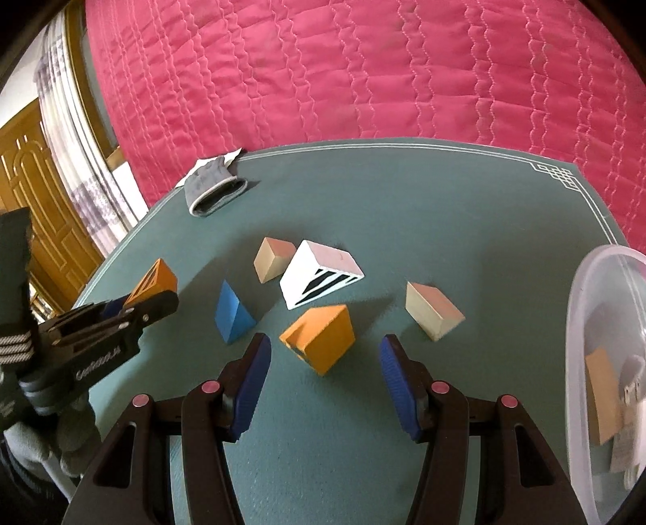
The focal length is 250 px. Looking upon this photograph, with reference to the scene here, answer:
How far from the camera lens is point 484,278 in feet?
0.491

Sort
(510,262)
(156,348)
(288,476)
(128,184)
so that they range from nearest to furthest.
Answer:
(288,476)
(510,262)
(156,348)
(128,184)

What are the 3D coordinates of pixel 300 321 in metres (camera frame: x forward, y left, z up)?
(0.122, 0.011, -0.024)

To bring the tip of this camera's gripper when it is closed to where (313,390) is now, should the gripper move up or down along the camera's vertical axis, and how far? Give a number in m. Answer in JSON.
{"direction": "down", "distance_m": 0.029}

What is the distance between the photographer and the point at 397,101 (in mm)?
310

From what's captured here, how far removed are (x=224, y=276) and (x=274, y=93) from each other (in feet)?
1.168

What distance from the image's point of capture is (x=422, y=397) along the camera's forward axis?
0.069 meters

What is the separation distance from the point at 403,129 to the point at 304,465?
43.2 centimetres

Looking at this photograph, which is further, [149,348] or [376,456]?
[149,348]

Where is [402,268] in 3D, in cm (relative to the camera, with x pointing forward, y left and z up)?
(17.4, -5.7, 0.3)

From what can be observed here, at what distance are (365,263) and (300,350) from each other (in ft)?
0.315

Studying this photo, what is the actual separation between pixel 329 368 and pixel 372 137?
0.373 metres

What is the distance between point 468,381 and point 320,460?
0.089m

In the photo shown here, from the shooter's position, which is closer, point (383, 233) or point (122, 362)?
point (122, 362)

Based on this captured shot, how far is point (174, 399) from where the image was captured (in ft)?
0.226

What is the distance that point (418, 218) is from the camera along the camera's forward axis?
20.6 cm

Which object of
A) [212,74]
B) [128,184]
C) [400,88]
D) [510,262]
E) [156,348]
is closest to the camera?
[510,262]

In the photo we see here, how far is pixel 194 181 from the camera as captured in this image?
0.368 m

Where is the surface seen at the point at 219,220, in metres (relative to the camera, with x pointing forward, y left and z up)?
(0.288, 0.131, 0.066)

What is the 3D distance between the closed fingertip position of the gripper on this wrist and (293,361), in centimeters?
3.0

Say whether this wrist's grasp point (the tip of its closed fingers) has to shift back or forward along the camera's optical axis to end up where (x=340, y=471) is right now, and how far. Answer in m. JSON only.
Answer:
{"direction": "back", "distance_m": 0.034}

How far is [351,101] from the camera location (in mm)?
334

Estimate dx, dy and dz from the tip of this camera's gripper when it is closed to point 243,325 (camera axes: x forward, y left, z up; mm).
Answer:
(33, 56, 1)

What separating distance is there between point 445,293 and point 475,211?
10.3cm

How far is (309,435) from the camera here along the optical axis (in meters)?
0.112

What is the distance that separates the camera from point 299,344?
11.0 cm

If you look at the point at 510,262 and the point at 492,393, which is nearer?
the point at 492,393
